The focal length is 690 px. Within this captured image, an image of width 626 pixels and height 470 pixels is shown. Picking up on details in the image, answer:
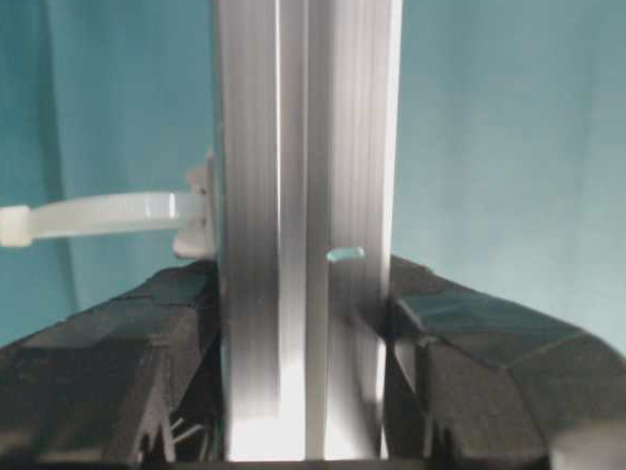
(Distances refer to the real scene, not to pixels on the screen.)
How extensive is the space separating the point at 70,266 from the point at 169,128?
10.5 centimetres

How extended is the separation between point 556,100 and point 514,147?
0.036m

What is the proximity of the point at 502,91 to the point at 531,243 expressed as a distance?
0.328 feet

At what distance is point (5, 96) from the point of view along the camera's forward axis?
390mm

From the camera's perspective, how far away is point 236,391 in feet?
0.395

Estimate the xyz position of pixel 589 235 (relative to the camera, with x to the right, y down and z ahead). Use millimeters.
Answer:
(177, 0, 441)

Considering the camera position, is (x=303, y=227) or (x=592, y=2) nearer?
(x=303, y=227)

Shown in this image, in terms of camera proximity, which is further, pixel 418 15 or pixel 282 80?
pixel 418 15

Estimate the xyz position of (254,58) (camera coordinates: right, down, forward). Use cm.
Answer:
(-0.9, -2.8, 10.8)

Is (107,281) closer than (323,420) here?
No

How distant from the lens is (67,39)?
1.250 ft

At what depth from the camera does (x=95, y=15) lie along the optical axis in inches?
14.83

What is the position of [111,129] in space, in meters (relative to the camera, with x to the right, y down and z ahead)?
(-0.117, -0.061, 0.397)

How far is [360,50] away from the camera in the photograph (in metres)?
0.110

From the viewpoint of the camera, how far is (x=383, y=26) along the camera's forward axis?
11.0cm

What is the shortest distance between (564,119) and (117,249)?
11.07 inches

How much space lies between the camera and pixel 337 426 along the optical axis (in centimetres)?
12.5

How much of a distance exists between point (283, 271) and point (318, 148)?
2.2 centimetres

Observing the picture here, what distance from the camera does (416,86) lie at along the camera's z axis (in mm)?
413

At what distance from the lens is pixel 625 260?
0.447 metres
